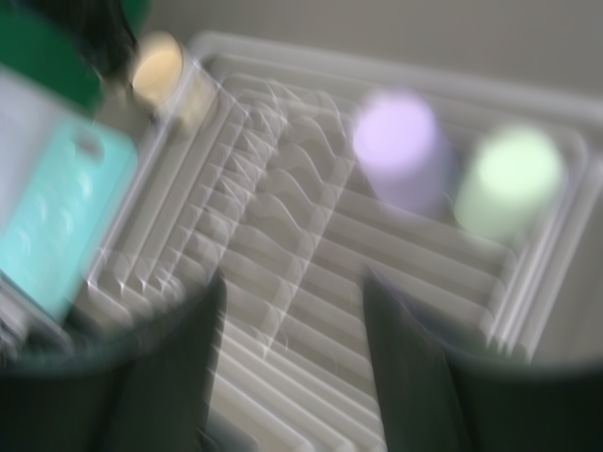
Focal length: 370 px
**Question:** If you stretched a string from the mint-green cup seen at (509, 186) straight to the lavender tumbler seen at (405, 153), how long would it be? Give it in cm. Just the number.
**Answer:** 7.4

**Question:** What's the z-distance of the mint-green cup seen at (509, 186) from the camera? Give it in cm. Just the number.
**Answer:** 25.2

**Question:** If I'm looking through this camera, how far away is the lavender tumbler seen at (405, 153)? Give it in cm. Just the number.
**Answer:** 26.0

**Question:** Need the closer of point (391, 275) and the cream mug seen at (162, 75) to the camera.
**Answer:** point (391, 275)

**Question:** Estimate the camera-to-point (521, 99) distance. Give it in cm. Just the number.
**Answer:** 27.4

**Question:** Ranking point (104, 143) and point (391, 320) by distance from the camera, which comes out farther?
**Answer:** point (104, 143)

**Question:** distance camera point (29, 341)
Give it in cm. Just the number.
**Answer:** 55.5

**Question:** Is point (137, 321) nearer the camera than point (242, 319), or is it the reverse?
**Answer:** point (137, 321)

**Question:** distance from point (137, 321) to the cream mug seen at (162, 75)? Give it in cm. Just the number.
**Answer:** 47.9

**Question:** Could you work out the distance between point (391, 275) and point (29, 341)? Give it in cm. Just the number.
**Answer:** 54.9

